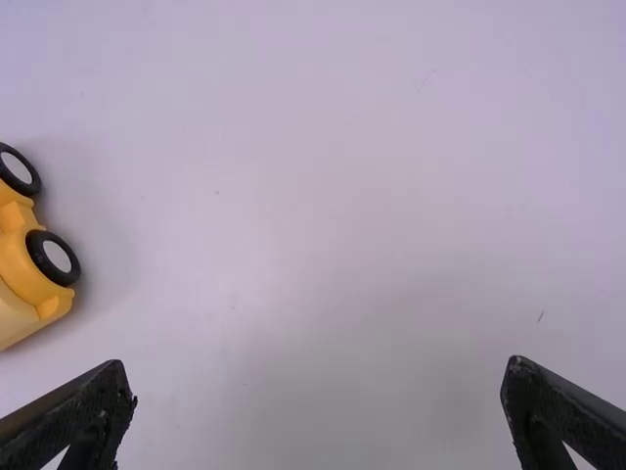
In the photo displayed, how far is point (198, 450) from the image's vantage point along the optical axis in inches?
6.45

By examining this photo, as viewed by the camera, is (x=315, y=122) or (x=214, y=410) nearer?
(x=214, y=410)

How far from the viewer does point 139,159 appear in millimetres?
190

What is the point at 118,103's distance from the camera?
197 millimetres

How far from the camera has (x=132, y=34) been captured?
0.20 metres

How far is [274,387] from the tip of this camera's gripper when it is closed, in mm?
82

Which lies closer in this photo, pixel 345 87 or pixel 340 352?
pixel 340 352

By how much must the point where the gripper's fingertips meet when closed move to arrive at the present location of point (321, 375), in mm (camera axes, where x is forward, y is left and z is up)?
(75, -2, -25)

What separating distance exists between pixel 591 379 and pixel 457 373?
0.06m

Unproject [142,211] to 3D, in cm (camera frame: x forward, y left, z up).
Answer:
(18.5, 8.3, 1.4)

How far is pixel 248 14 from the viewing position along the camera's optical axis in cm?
20.6

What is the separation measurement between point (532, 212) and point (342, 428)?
0.437ft

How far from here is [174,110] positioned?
0.641 ft

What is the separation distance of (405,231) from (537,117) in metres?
0.09

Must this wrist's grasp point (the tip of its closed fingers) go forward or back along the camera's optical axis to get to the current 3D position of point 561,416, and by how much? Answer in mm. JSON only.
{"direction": "back", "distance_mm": 23}

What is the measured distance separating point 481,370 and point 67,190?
21.3 centimetres

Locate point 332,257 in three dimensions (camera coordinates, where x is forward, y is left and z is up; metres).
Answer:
(0.180, -0.008, -0.008)

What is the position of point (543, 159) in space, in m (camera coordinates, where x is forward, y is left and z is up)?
(0.188, -0.113, 0.040)

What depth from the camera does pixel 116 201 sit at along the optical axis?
18.6 cm

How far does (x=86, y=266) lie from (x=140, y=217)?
1.32 inches

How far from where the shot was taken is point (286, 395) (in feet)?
0.55

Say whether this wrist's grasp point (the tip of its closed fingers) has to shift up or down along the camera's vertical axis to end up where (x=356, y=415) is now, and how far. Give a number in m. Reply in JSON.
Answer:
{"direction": "down", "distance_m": 0.042}

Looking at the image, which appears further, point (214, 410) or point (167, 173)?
point (167, 173)

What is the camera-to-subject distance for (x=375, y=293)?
6.94 inches

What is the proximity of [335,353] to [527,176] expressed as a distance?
12.6cm
